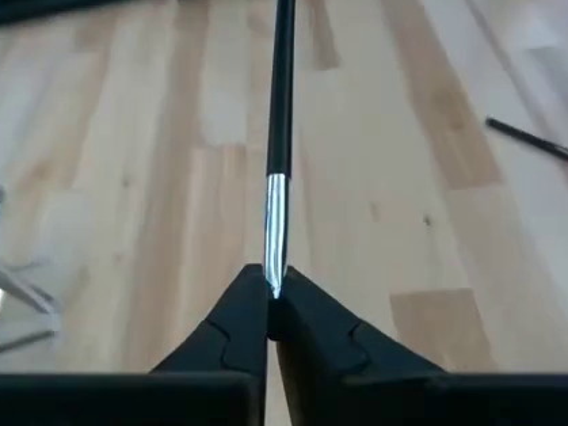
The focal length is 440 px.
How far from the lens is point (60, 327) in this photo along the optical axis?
28.8 centimetres

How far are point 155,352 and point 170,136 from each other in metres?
0.200

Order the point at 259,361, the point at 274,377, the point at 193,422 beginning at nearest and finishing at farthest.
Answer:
the point at 193,422
the point at 259,361
the point at 274,377

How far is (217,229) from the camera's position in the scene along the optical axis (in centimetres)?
32.2

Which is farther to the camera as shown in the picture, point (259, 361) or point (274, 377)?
point (274, 377)

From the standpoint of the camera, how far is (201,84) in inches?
16.91

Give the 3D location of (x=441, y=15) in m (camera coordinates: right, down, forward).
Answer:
(0.150, -0.191, 0.442)

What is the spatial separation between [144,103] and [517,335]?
0.361 metres

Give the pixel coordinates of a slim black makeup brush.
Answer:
(279,84)

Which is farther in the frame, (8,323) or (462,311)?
(8,323)

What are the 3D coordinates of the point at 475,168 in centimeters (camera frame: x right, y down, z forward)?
(13.3, -3.1, 32.6)

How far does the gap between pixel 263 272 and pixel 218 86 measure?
358 millimetres

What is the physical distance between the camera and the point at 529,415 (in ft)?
0.129

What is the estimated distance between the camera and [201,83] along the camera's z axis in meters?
0.431

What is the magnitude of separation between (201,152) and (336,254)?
15.1cm

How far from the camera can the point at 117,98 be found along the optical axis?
17.19 inches

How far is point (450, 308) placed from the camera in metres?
0.268

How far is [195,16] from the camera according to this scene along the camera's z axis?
0.512m
